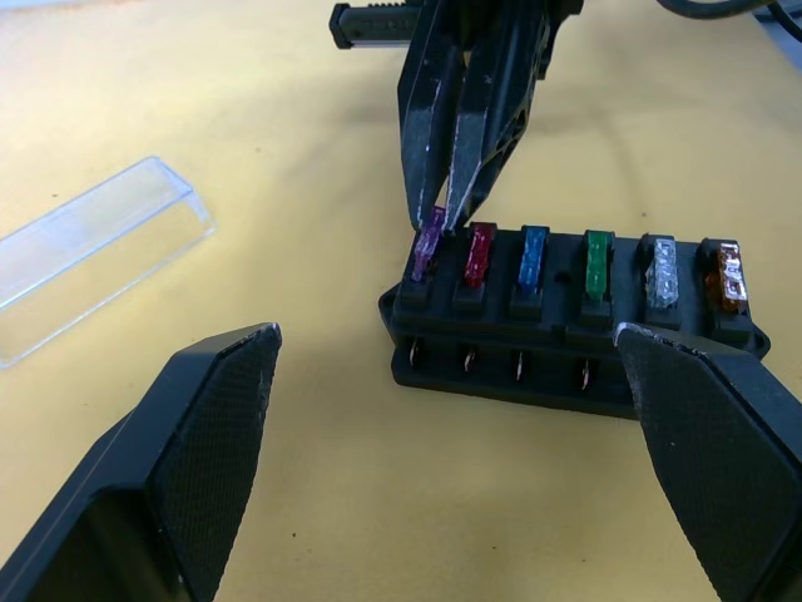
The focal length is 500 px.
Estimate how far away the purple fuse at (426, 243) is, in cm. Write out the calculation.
Real size ≈ 2.1 cm
Edges: (413, 280), (440, 209)
Size in pixels = √((440 − 413)² + (280 − 209)²) = 76 px
Depth = focal length × real size / size in pixels = 500 × 2.1 / 76 = 13.8 cm
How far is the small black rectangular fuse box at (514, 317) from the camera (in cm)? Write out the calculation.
Real size ≈ 10.6 cm
Edges: (379, 309), (765, 334)
Size in pixels = √((765 − 379)² + (334 − 309)²) = 387 px
Depth = focal length × real size / size in pixels = 500 × 10.6 / 387 = 13.7 cm
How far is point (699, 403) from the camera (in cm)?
7.4
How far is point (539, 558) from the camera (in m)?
0.115
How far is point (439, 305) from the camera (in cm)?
13.5
